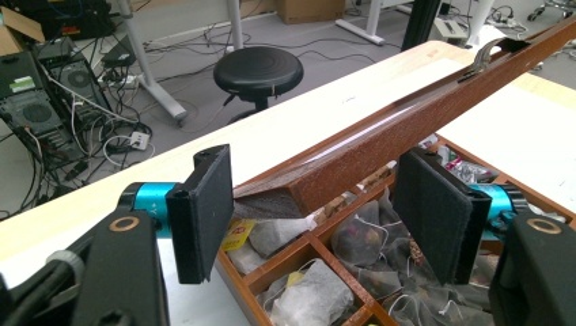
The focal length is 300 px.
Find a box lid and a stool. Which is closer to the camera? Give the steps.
Box lid: at (381, 140), depth ≈ 8.2 cm
Stool: at (260, 69), depth ≈ 98.7 cm
Compare the depths: 8.2 < 98.7
Closer to the camera: box lid
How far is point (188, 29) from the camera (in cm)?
214.8
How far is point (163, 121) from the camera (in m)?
1.51
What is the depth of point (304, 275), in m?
0.21
